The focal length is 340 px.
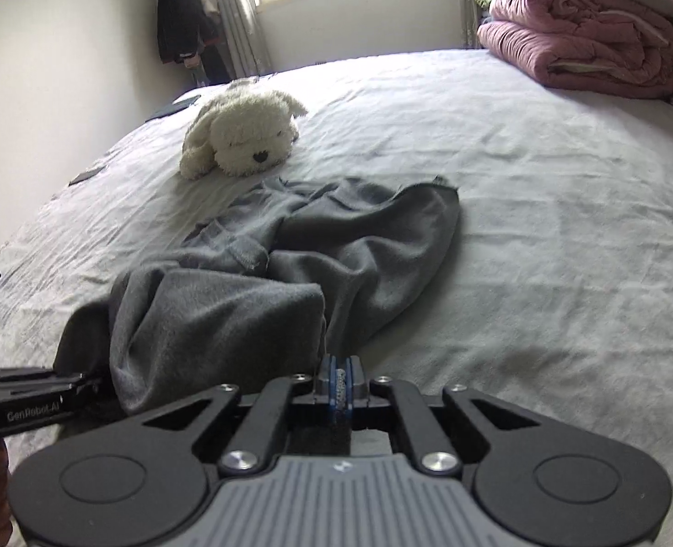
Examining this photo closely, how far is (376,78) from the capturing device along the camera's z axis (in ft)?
2.72

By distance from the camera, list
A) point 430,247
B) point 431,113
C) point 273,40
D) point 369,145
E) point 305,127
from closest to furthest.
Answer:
point 430,247 → point 369,145 → point 431,113 → point 305,127 → point 273,40

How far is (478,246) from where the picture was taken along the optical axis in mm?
262

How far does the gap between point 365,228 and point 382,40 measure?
7.688ft

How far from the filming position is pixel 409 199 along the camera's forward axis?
0.893 feet

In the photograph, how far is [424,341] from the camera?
0.681 ft

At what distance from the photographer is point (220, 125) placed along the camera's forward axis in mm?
438

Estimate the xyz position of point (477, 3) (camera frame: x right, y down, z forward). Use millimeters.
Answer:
(860, -1668, 1465)

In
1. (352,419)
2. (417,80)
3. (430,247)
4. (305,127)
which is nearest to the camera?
(352,419)

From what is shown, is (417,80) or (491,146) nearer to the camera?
(491,146)

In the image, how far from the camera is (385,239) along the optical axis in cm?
25.0

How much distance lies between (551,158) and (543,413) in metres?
0.34

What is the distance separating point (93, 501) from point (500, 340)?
21.3 centimetres

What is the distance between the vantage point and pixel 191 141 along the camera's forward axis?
47.2cm

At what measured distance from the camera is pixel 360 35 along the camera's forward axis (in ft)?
6.49

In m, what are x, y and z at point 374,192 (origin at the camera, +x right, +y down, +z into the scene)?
(0.035, -0.075, 0.309)

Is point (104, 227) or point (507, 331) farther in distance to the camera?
point (104, 227)

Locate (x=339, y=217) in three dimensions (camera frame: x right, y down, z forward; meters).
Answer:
(0.002, -0.045, 0.271)

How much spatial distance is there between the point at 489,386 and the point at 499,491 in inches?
5.58

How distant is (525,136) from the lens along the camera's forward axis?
41.3 centimetres

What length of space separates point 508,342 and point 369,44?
8.058 feet

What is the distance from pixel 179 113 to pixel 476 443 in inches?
59.19

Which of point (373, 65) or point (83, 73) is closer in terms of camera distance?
point (373, 65)
